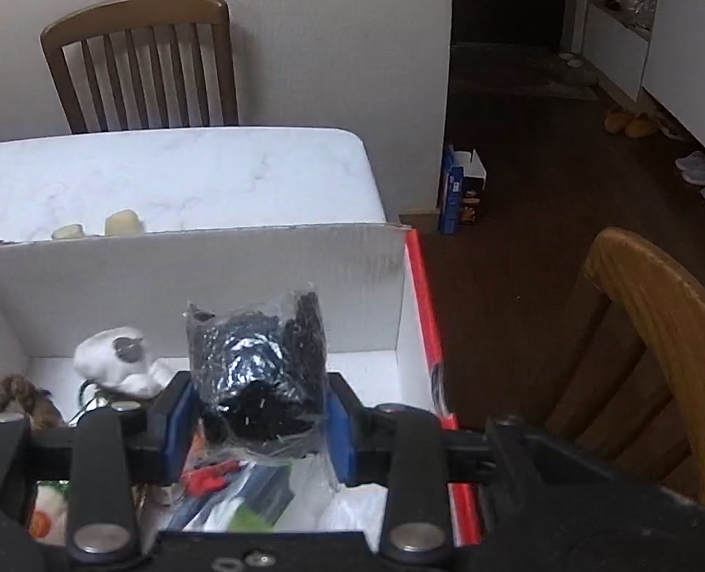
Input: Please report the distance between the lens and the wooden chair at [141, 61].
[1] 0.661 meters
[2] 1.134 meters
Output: 2
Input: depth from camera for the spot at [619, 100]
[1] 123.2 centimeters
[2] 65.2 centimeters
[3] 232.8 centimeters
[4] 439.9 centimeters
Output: 3
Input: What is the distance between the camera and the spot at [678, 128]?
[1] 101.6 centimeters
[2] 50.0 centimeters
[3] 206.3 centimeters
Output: 3
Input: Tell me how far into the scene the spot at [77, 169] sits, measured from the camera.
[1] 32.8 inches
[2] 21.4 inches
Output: 2
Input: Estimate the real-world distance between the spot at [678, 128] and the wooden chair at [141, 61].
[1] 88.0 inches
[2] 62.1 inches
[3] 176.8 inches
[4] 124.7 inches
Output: 1
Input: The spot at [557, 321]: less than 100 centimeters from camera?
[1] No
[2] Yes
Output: 1
